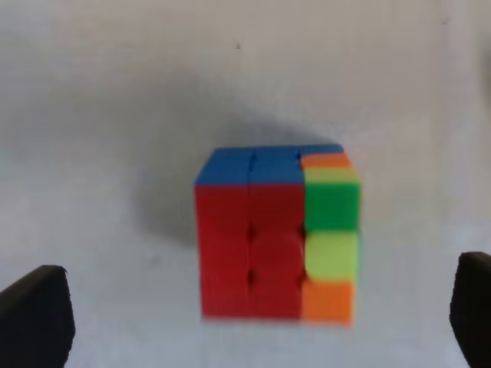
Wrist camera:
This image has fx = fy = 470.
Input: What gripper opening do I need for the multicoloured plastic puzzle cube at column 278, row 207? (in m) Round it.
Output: 0.05 meters or so.
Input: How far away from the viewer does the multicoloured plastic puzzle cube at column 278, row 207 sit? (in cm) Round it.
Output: The multicoloured plastic puzzle cube at column 278, row 207 sits about 15 centimeters away.
